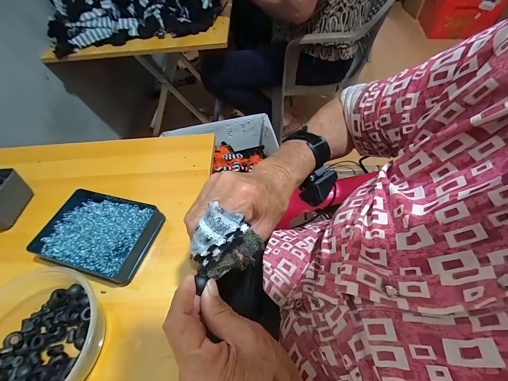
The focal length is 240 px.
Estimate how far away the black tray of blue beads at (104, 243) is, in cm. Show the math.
Edges: (27, 249), (164, 216)
Real span ≈ 20.3 cm
Apparent span = √((164 - 27)² + (249 - 216)²) = 141 px
Depth = focal length · real span / apparent span = 240 · 20.3 / 141 = 34.6 cm
